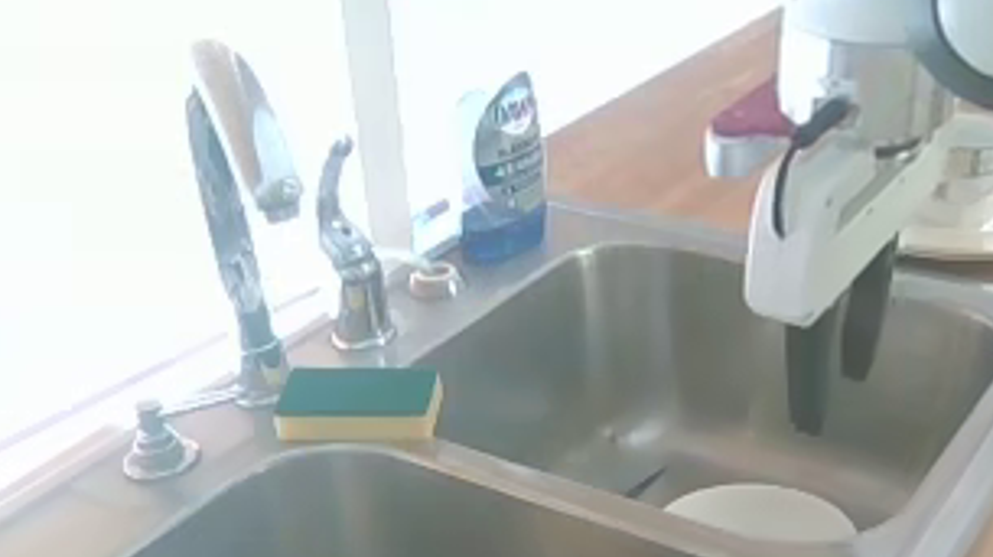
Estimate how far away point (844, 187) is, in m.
0.62
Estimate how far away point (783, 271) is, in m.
0.62
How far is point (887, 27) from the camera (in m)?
0.60
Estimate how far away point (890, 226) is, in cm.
70.4
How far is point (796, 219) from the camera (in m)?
0.61
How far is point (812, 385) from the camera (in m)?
0.71
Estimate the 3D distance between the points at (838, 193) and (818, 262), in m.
0.03
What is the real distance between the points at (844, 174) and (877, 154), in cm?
4.0
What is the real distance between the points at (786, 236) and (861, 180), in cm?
5.9
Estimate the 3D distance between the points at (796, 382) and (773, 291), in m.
0.10
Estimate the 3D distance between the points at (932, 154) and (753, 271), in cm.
17.6
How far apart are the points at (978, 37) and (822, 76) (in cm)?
13.3
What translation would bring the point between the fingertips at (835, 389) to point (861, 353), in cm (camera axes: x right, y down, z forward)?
1.9, -2.3, 1.9
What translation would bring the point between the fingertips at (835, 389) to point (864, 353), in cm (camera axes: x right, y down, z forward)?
2.1, -2.3, 1.7
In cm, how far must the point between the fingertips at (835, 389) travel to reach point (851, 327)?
4.2
